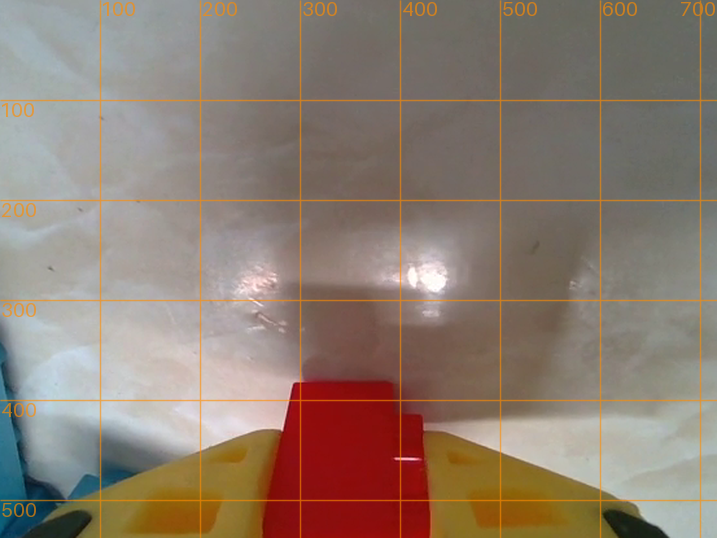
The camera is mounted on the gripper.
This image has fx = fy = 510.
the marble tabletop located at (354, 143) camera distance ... 72 millimeters.
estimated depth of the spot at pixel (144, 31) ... 68 millimeters.
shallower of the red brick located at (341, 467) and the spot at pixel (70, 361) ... The red brick located at (341, 467).
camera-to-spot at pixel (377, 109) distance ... 69 millimeters.
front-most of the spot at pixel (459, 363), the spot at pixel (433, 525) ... The spot at pixel (433, 525).
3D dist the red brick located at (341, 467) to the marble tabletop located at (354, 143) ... 50 millimeters.
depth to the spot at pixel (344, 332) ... 93 millimeters.
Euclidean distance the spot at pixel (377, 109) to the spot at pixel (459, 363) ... 47 millimeters.
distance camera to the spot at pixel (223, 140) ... 75 millimeters.
